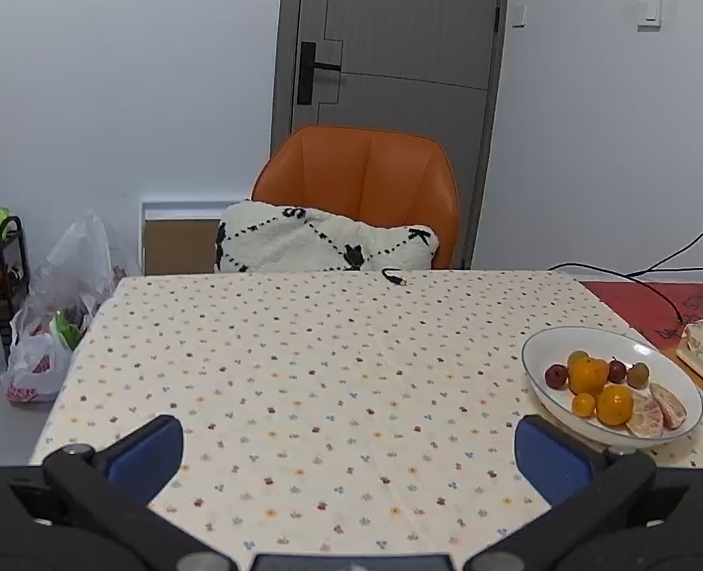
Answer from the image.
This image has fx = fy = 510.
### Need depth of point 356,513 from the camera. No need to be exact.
33 centimetres

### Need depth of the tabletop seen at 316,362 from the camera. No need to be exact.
51 centimetres

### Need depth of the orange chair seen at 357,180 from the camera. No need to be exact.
116 centimetres

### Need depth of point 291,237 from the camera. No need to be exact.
104 centimetres

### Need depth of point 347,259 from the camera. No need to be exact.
106 centimetres

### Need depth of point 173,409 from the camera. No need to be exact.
41 centimetres

